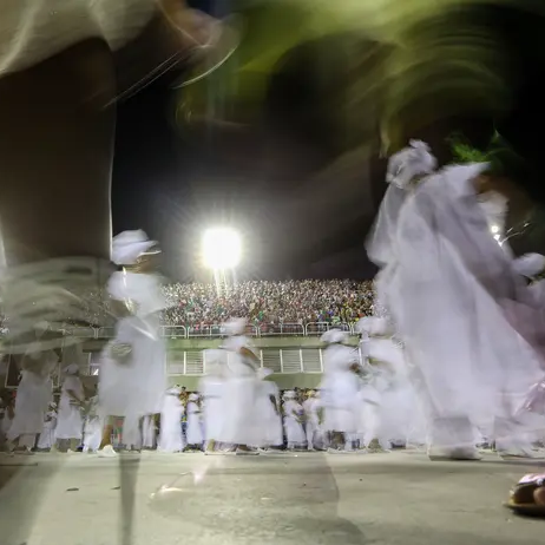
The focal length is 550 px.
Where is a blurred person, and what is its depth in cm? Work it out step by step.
Position in the image: (135, 339)
Opposite edges: (127, 445), (139, 230)
Apparent size = √((139 - 127)² + (445 - 230)²) = 215 px
Real size ≈ 150.2 cm
Depth = focal length · real size / apparent size = 550 · 150.2 / 215 = 384.2 cm
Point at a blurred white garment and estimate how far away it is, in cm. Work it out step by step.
Position in the image: (457, 306)
Opposite edges: (435, 173), (473, 442)
Apparent size = √((473 - 435)² + (442 - 173)²) = 272 px
Real size ≈ 141.8 cm
Depth = focal length · real size / apparent size = 550 · 141.8 / 272 = 286.7 cm
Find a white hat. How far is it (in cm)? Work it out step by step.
Position in the image: (409, 163)
Opposite edges: (386, 179), (429, 150)
Apparent size = √((429 - 386)² + (179 - 150)²) = 52 px
Real size ≈ 29.2 cm
Depth = focal length · real size / apparent size = 550 · 29.2 / 52 = 308.8 cm
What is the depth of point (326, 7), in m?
2.863
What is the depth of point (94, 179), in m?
1.829
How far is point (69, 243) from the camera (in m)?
1.744
